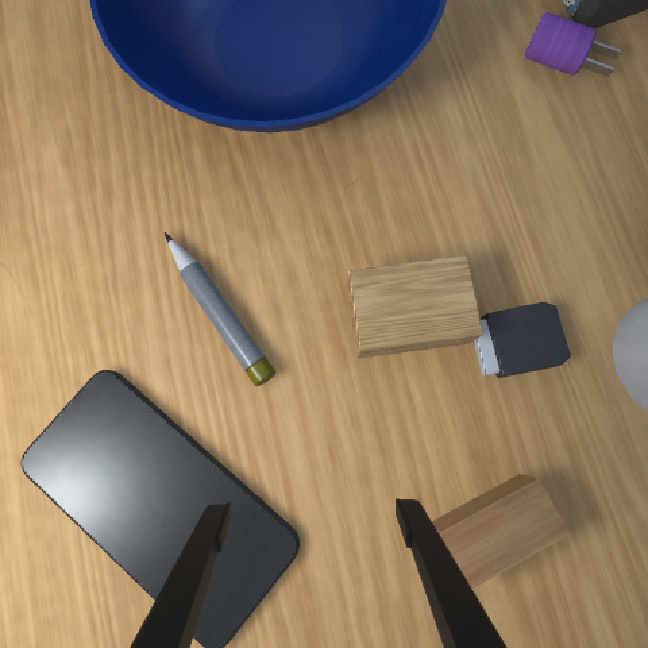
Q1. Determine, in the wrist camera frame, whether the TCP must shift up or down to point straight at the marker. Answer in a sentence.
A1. Move up in the image.

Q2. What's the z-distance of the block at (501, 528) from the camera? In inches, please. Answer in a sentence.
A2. It's 9.4 inches away.

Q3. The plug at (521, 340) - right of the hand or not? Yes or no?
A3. yes

